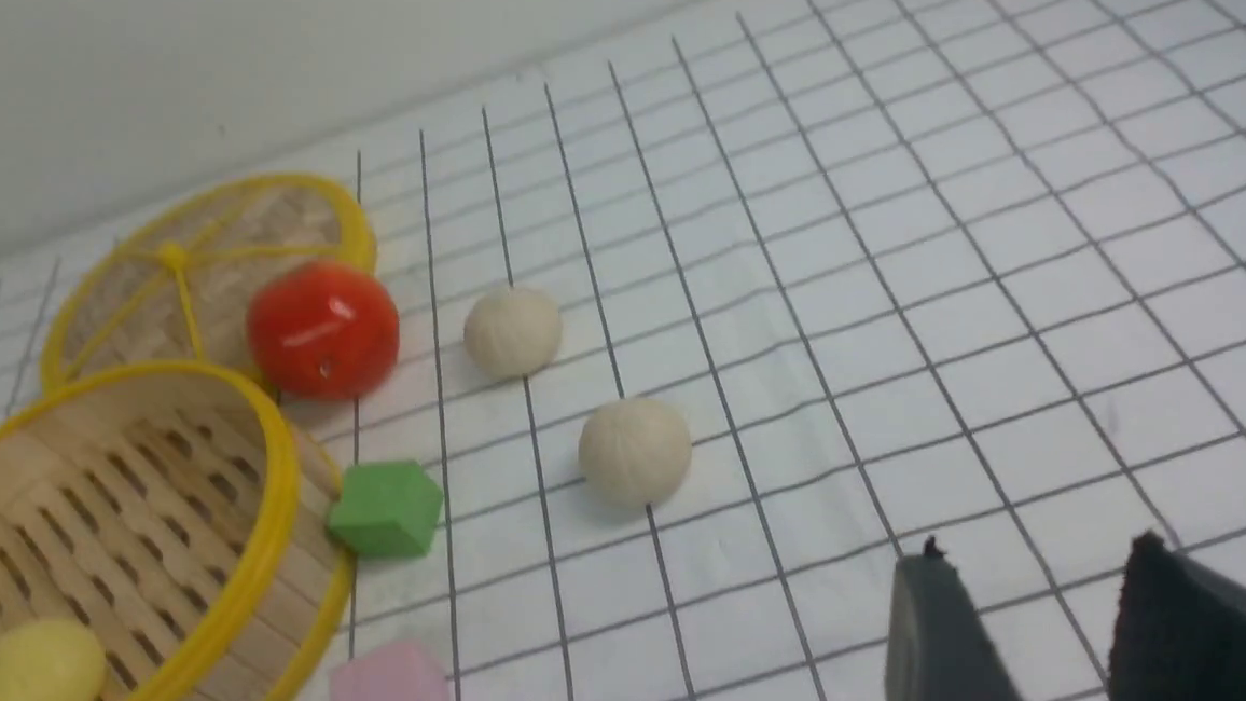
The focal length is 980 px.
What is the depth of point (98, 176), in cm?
73.7
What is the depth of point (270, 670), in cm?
41.7
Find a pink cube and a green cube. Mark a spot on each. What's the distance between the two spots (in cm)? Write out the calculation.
Pink cube: at (391, 698), depth ≈ 37.9 cm
Green cube: at (382, 520), depth ≈ 44.0 cm
Offset across the image ≈ 6.4 cm
Depth offset = 44.0 - 37.9 = 6.1 cm
Distance = sqrt(offset across the image^2 + depth offset^2) = sqrt(6.4^2 + 6.1^2) = 8.8 cm
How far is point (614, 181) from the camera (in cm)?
60.2
